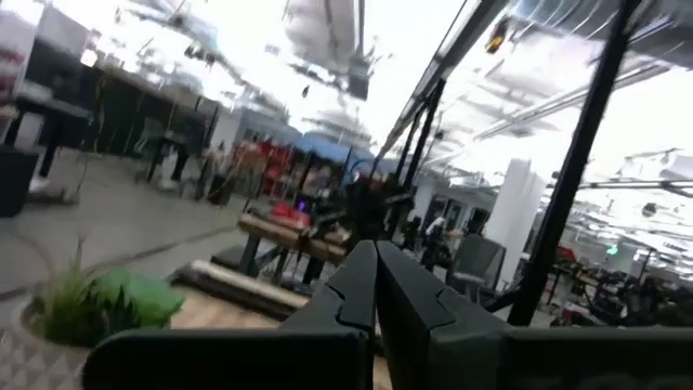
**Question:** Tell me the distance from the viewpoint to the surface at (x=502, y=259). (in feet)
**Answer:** 11.0 ft.

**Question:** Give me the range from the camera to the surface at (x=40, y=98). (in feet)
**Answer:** 11.3 ft.

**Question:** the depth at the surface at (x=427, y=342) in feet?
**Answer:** 0.2 ft.

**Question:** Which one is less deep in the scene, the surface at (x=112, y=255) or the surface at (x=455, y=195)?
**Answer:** The surface at (x=112, y=255).

